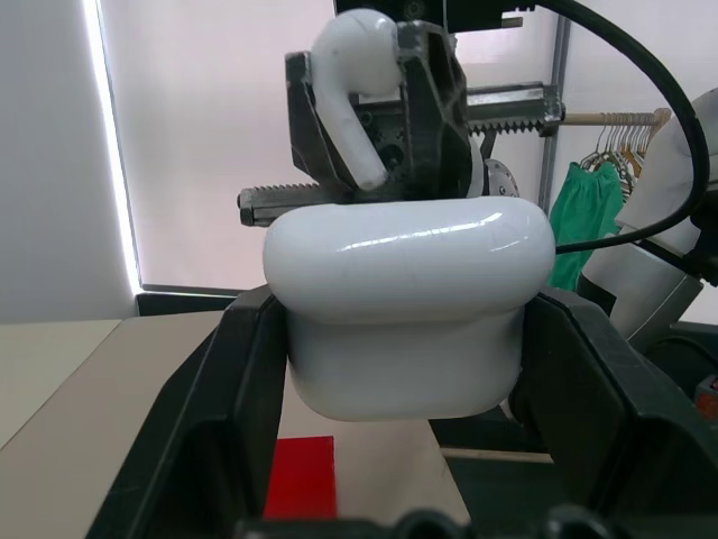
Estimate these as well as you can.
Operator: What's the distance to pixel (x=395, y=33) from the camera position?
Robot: around 9.0 cm
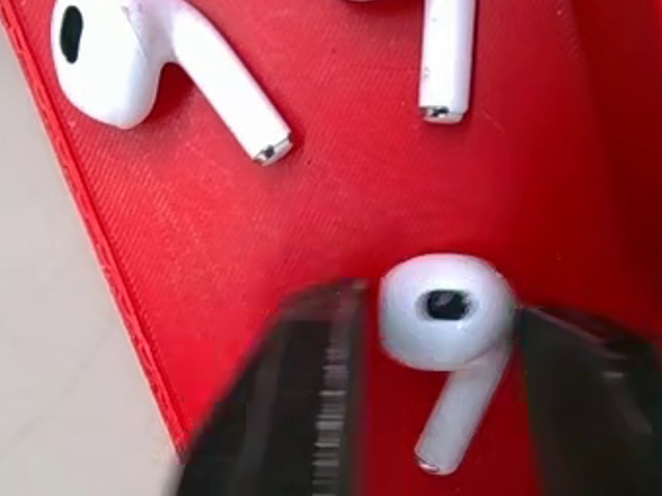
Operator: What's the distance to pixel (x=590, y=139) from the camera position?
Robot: around 10.7 cm
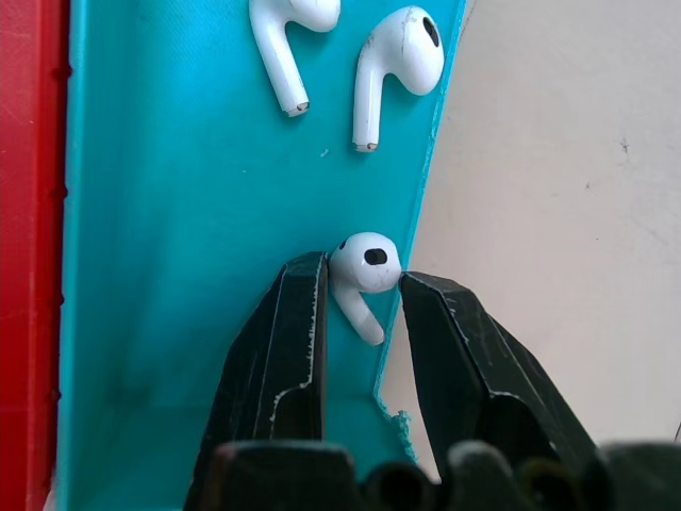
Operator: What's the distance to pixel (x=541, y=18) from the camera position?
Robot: around 11.6 cm
